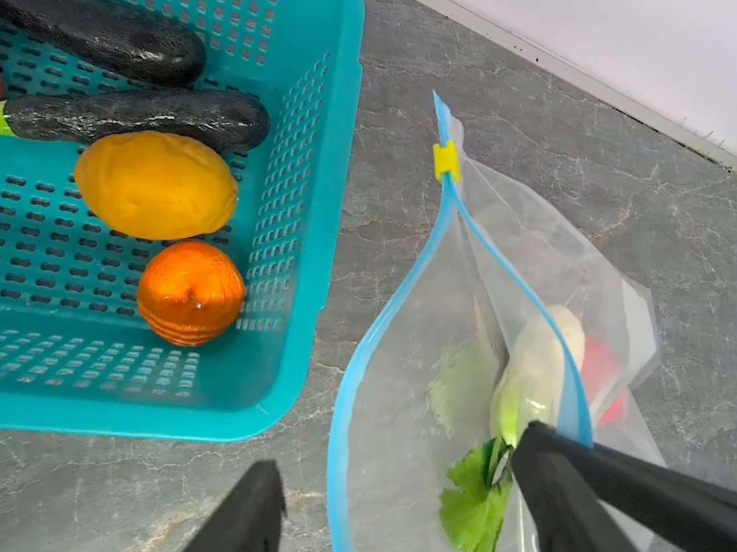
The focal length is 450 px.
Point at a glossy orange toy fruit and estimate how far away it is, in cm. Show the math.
Pixel: (192, 294)
Edges: (158, 255), (223, 332)
Span in the image = √((223 - 158)² + (332 - 255)²) = 101 px
Actual span ≈ 5.7 cm
Distance = focal length · actual span / span in the image = 450 · 5.7 / 101 = 25.4 cm
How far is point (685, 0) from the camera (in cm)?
42.2
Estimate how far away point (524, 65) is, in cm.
46.8
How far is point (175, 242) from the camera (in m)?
0.300
